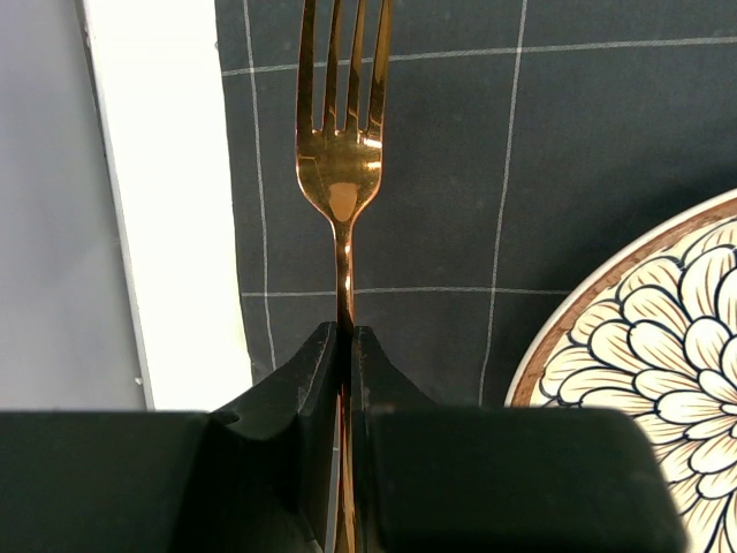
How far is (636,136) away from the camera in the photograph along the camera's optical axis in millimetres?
158

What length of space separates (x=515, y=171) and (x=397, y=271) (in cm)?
6.0

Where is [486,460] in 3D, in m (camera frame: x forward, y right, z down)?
(0.031, 0.009, 0.012)

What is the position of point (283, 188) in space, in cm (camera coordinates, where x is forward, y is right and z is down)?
(18.4, -3.3, -3.9)

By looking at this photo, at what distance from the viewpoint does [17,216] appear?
0.650ft

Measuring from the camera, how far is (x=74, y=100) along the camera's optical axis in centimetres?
20.7

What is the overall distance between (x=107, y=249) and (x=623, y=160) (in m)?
0.24

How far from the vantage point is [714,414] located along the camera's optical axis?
0.18 m

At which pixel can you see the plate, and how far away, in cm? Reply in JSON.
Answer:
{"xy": [679, 334], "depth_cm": 17.3}

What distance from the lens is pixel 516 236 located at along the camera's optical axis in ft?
0.58

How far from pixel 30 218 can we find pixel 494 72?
20.8 cm

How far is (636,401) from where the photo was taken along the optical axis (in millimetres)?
185

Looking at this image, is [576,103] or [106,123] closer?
[576,103]

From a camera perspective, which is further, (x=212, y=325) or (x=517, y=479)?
(x=212, y=325)

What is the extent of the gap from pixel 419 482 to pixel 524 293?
16.3 cm

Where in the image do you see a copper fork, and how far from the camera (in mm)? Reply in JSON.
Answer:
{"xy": [340, 173], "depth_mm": 123}

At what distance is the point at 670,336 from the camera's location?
0.569 feet

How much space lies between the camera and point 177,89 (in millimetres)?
181

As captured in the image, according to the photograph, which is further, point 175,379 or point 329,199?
point 175,379
